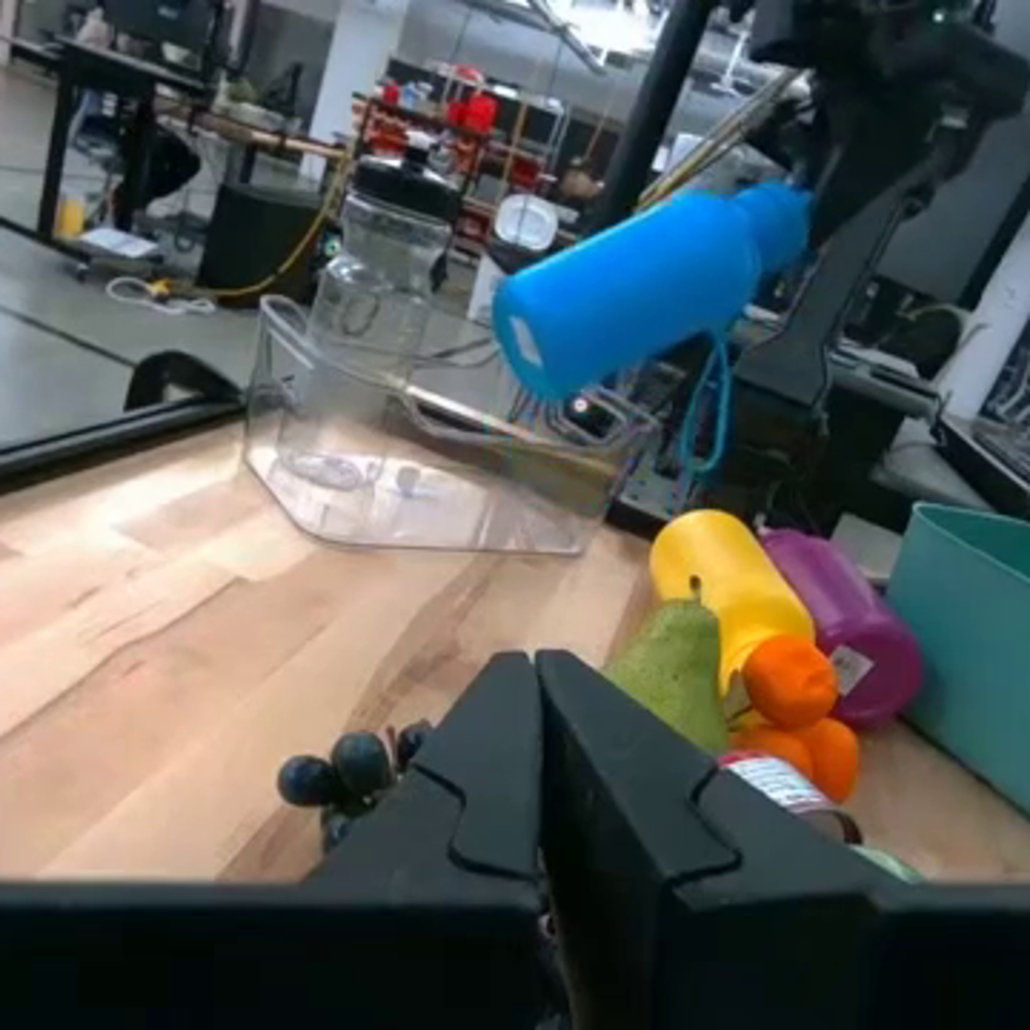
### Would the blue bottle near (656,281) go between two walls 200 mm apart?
yes

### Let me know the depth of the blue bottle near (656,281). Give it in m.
about 0.48 m

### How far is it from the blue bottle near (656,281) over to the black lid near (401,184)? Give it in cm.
about 18 cm

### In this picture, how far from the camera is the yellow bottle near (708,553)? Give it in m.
about 0.54 m

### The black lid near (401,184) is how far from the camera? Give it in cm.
about 56 cm

